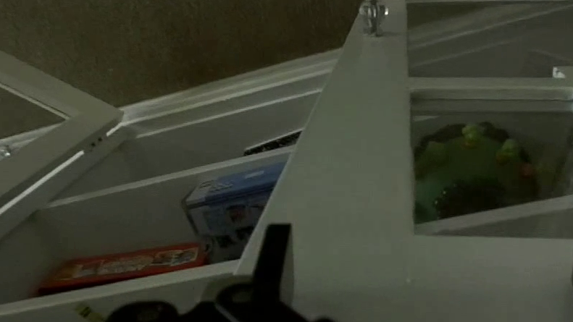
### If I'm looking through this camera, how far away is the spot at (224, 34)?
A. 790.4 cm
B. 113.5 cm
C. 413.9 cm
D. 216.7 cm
B

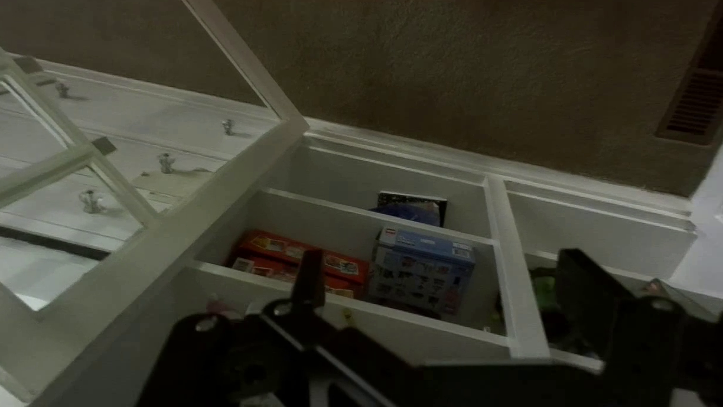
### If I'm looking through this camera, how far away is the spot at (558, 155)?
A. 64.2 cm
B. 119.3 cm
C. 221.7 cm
B

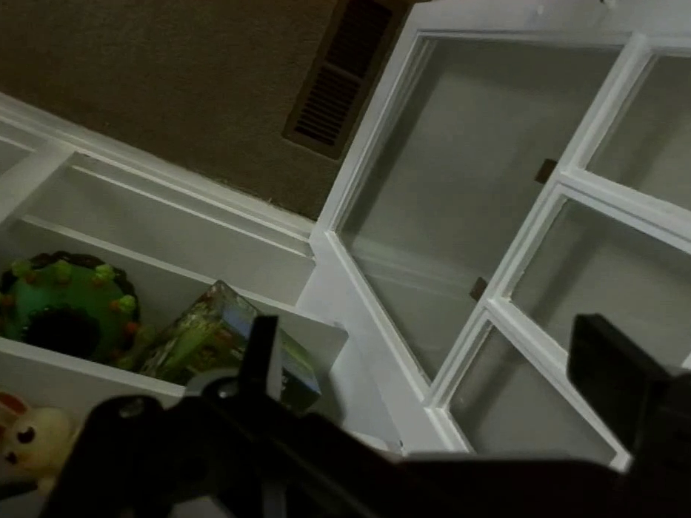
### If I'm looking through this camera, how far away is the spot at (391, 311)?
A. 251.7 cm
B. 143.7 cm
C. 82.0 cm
C

